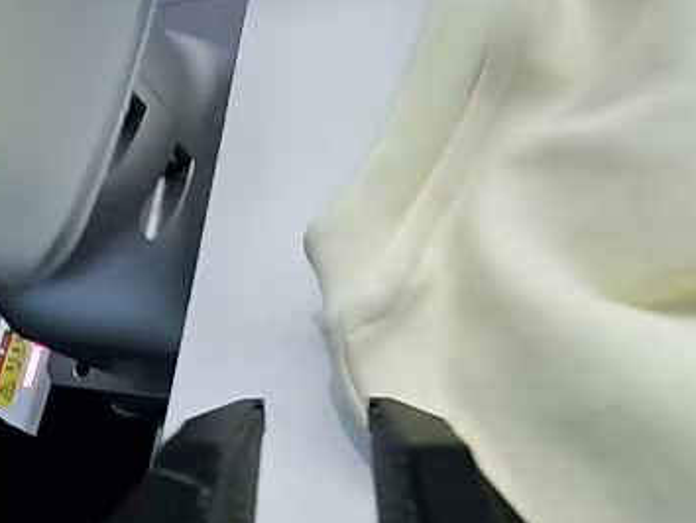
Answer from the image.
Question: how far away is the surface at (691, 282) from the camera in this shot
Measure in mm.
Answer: 111 mm, roughly.

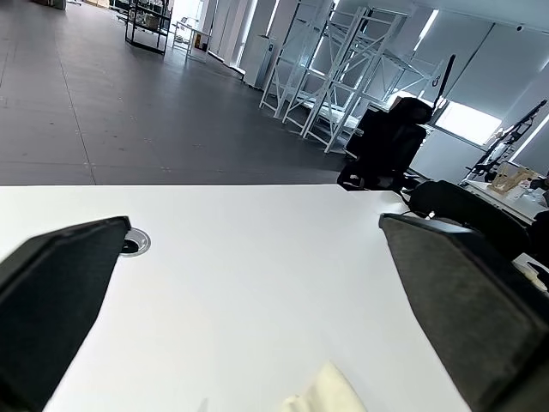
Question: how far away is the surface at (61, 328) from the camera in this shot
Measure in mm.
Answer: 65 mm, roughly.

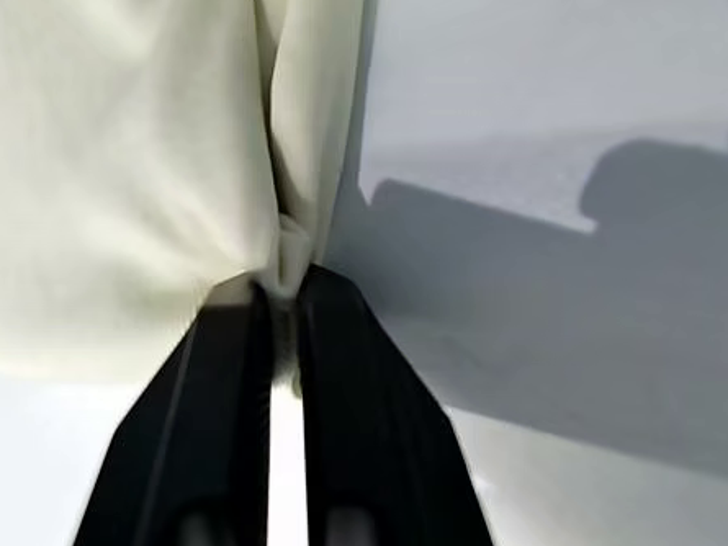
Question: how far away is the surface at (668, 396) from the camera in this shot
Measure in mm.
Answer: 76 mm, roughly.

